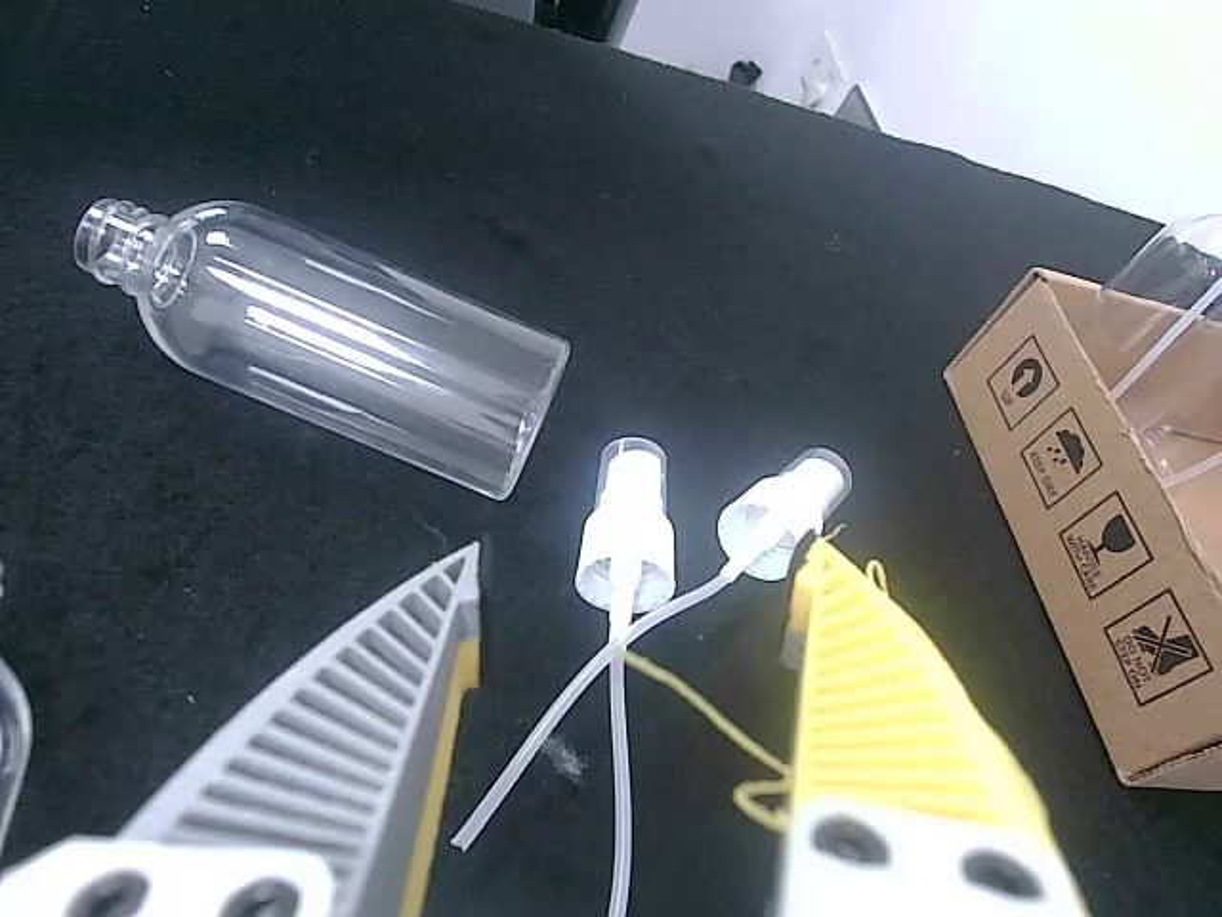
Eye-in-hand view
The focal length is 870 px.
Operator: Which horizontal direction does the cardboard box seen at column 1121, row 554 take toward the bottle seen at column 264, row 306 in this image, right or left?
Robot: left
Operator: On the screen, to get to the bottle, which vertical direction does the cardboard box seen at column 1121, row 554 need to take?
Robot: up
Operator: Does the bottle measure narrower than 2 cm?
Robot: no
